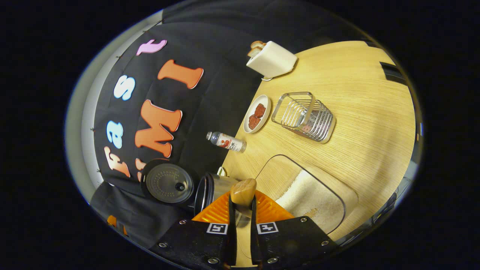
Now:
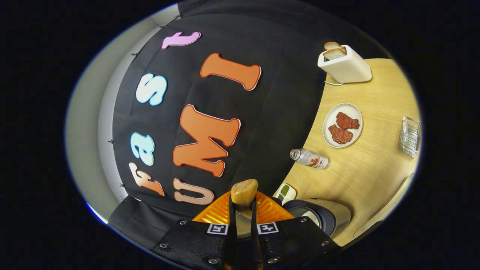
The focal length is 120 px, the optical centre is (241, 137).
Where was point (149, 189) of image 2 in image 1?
[118, 171]
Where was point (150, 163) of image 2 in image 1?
[120, 146]
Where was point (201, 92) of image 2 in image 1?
[156, 90]
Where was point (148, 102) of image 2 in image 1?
[121, 97]
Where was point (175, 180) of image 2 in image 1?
[137, 160]
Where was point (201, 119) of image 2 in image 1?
[155, 110]
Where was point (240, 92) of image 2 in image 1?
[184, 90]
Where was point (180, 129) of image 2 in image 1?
[141, 118]
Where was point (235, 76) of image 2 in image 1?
[182, 78]
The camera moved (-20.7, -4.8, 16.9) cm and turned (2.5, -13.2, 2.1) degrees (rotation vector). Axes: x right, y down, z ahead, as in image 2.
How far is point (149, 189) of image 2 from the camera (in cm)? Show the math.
Match in image 1: (118, 171)
Lens distortion: too large to triangulate
Depth ≈ 65.7 cm
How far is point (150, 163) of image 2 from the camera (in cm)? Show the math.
Match in image 1: (120, 146)
Lens distortion: too large to triangulate
Depth ≈ 58.9 cm
